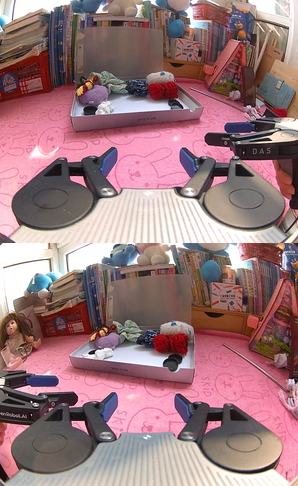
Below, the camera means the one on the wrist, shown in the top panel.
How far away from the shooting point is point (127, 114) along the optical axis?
0.262 m

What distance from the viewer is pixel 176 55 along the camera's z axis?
53.7 cm

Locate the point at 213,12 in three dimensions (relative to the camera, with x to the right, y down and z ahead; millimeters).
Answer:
(324, -524, 495)

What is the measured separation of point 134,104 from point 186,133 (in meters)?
0.155

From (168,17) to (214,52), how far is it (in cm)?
30.6

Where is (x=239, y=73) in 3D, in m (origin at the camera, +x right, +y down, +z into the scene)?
(0.385, -0.187, 0.483)

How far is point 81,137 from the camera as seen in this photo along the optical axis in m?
0.238

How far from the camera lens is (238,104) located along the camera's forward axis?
46.8cm

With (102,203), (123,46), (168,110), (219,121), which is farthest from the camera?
(123,46)

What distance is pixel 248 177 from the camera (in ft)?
0.198

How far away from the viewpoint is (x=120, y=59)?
0.449 m

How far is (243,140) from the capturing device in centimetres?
12.6

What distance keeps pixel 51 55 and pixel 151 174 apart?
18.13 inches

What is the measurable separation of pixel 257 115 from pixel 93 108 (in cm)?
49.5

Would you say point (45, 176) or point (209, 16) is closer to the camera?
point (45, 176)

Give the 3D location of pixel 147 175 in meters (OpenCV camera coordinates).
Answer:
(-0.002, 0.084, 0.192)

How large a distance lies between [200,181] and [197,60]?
2.034ft

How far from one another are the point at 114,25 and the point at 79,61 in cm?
18.3

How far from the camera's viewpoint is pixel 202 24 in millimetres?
533

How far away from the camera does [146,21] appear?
0.429 meters

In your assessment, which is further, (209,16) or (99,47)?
(209,16)

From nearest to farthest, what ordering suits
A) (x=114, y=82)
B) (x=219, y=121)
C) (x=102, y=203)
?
1. (x=102, y=203)
2. (x=219, y=121)
3. (x=114, y=82)

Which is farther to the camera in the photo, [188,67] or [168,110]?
[188,67]
